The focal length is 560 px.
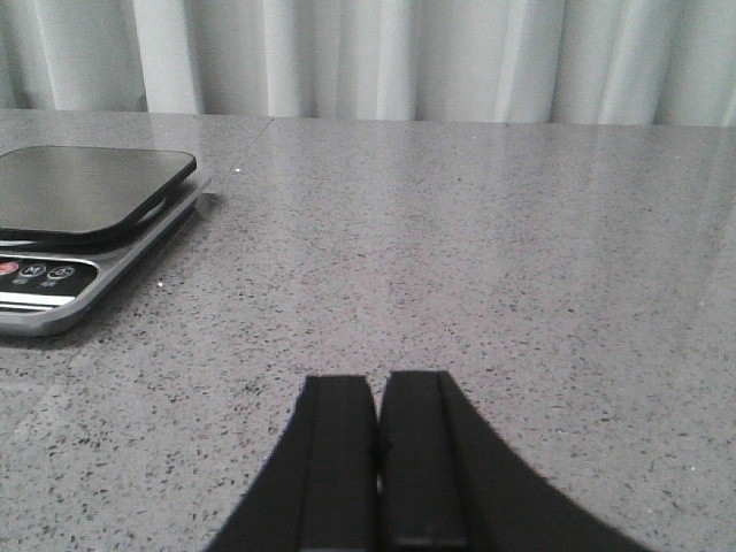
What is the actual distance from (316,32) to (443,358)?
52.1 cm

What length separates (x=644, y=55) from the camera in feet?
2.12

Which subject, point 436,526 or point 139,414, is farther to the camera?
point 139,414

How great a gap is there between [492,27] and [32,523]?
2.110 feet

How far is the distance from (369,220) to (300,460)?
13.24 inches

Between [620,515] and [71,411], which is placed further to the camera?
[71,411]

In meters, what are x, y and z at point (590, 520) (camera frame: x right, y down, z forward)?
(0.026, 0.029, 0.065)

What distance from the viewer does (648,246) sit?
379 millimetres

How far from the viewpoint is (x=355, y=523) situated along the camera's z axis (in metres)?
0.07

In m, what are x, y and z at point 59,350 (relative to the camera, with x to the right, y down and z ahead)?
(-0.144, 0.041, 0.269)

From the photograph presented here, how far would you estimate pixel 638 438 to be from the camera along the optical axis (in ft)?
0.73

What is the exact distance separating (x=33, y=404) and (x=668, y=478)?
24.9 centimetres

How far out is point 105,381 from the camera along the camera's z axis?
249mm

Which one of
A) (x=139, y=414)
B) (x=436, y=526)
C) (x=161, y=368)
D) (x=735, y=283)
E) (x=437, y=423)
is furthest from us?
(x=735, y=283)

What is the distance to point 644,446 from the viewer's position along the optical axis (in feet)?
0.72

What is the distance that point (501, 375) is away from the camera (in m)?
0.26

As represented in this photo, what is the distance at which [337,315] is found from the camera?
298mm

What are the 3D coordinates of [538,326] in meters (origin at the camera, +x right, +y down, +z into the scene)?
(0.090, 0.033, 0.292)

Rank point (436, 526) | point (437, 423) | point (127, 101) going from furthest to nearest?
1. point (127, 101)
2. point (437, 423)
3. point (436, 526)

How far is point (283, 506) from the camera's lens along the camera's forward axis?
71 millimetres

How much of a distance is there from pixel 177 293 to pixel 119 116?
44.4 cm

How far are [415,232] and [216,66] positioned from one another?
42.2 cm

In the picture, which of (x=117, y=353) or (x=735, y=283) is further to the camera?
(x=735, y=283)
